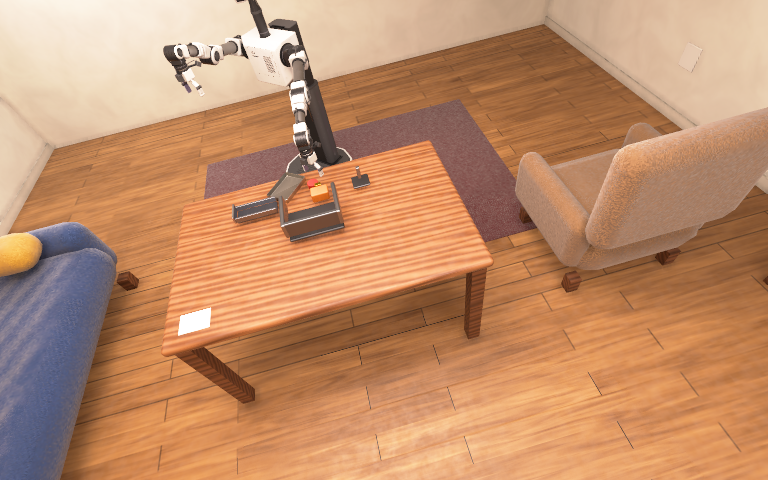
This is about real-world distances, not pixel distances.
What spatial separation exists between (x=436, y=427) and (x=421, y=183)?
4.250 feet

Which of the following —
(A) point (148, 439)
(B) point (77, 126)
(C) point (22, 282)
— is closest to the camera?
(A) point (148, 439)

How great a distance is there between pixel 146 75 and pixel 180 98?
1.223 ft

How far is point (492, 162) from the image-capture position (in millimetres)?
3243

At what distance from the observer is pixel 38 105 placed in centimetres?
407.2

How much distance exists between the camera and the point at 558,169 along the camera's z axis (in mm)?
2361

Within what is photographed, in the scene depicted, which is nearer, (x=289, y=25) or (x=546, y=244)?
(x=289, y=25)

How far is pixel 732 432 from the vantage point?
6.037 ft

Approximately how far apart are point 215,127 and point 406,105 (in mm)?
2109

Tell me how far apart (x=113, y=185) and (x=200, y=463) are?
2992 mm

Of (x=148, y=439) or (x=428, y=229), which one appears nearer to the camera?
(x=428, y=229)

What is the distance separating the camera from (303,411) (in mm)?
2185

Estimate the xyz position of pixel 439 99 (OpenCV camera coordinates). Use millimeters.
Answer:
(572, -1447, 3968)

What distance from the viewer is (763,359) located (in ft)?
6.626

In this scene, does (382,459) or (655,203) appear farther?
(382,459)

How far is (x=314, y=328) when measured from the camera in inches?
98.71

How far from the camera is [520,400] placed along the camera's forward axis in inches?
81.13

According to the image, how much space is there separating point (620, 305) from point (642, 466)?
0.865 metres

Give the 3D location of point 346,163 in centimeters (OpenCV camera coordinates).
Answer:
(-22.0, -44.8, 225.7)

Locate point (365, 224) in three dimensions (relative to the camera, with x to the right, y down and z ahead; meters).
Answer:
(-0.093, -0.078, 1.932)

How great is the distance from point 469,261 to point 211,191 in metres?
2.730

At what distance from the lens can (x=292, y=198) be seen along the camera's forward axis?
2.131 m

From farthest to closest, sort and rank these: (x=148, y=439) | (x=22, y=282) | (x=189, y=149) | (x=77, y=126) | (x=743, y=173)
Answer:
(x=77, y=126) > (x=189, y=149) > (x=22, y=282) > (x=148, y=439) > (x=743, y=173)
